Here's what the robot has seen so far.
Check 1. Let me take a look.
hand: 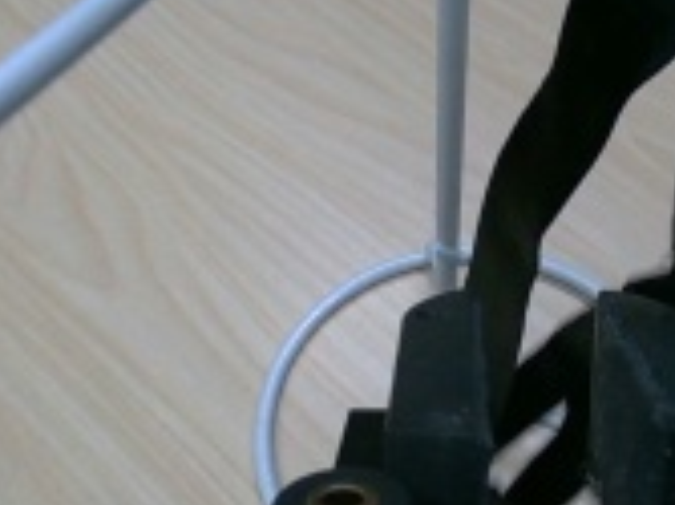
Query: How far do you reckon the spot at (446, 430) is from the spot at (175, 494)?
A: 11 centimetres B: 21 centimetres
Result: B
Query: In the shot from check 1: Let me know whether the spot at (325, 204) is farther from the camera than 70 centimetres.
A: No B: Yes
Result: A
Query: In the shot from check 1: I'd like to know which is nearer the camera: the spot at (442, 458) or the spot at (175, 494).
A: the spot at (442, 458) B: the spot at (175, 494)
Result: A
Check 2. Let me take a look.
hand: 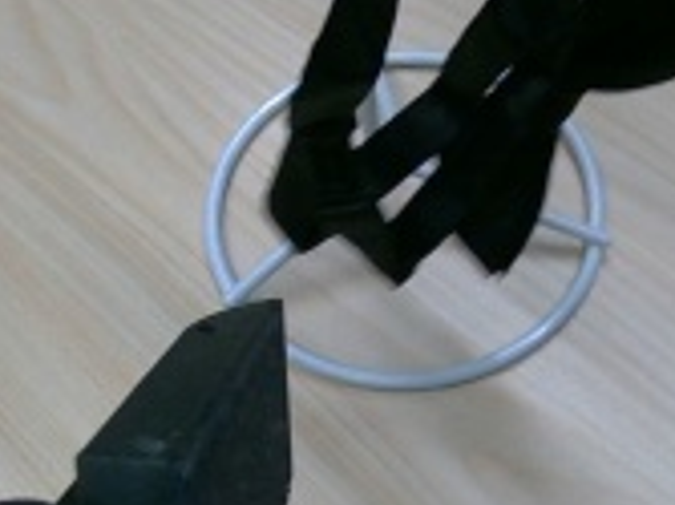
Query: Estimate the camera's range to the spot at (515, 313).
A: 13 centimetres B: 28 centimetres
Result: B
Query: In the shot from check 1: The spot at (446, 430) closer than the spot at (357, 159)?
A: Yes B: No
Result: A
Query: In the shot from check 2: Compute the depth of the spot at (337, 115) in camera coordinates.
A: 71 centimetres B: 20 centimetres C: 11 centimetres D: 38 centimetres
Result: B
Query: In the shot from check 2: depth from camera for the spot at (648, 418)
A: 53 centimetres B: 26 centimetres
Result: B
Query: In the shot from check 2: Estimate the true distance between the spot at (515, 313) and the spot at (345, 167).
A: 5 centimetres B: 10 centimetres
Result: B
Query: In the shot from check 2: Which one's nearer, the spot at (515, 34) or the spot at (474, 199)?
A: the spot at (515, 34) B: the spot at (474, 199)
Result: A
